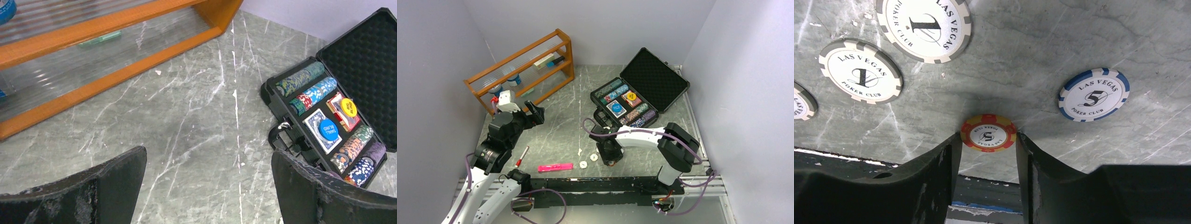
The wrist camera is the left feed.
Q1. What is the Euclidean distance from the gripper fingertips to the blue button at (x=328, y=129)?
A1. 0.422 m

